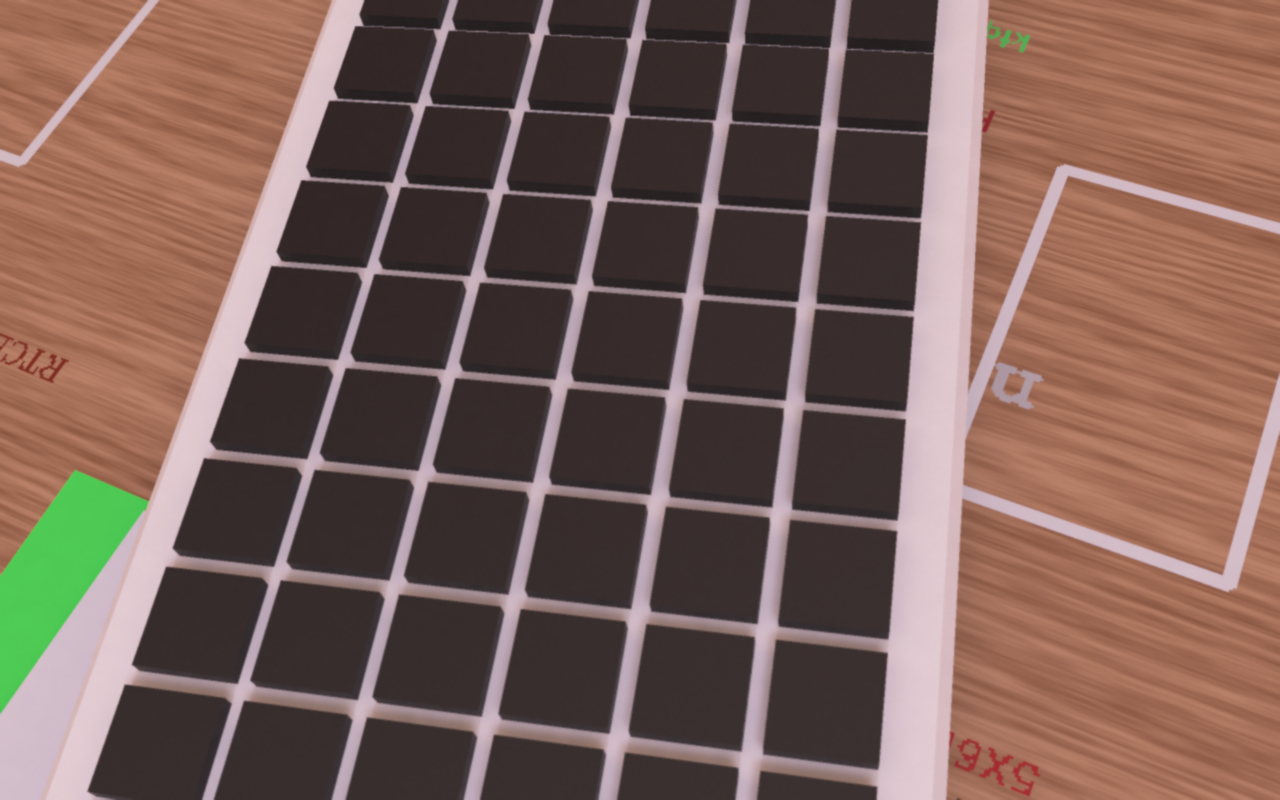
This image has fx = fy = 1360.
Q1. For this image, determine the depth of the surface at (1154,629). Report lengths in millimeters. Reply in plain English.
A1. It's roughly 212 mm from the lens.

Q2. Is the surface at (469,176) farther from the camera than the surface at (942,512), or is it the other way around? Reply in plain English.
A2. The surface at (469,176), by depth.

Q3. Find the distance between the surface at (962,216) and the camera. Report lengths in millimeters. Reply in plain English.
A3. 233 mm.

